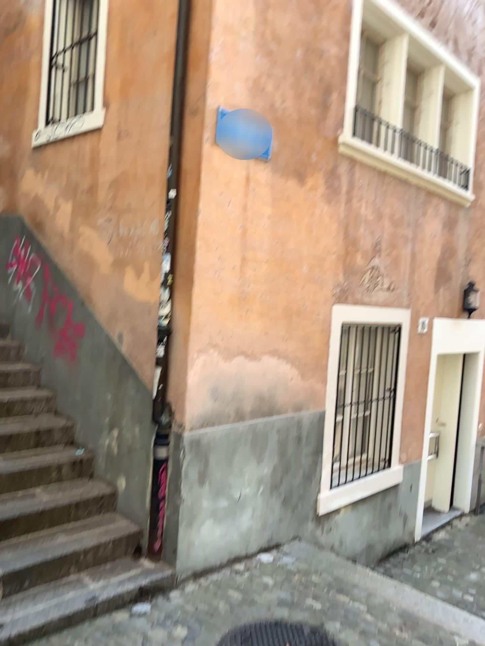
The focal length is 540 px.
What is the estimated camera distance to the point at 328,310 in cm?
436

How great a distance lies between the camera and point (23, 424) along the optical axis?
3.87 meters

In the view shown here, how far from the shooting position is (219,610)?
3102 mm

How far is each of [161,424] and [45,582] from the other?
109 cm

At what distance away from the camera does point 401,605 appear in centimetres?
337

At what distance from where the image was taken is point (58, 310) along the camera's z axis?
4.39 meters

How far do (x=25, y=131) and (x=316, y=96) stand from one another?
2.61 m

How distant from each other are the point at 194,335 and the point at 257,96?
1671 mm

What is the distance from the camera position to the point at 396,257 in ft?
16.4

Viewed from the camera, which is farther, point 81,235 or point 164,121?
point 81,235

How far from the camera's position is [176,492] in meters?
3.36

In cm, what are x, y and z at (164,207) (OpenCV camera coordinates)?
(-52, -75, 353)

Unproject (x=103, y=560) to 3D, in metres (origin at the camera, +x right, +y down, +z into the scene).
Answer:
(-0.87, 1.48, 3.32)

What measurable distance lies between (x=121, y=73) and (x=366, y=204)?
2.24m

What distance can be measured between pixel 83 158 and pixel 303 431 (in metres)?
2.74

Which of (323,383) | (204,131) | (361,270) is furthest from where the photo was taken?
(361,270)

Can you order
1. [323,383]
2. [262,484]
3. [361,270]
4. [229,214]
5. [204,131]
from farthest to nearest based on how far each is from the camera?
1. [361,270]
2. [323,383]
3. [262,484]
4. [229,214]
5. [204,131]

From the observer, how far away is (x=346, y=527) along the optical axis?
16.0ft

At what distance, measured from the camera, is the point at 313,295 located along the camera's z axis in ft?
13.8

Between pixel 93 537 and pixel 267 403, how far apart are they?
147cm

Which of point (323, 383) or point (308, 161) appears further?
point (323, 383)

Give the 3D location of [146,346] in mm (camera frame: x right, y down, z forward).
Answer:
(-649, 165, 3596)

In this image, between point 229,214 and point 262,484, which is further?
point 262,484
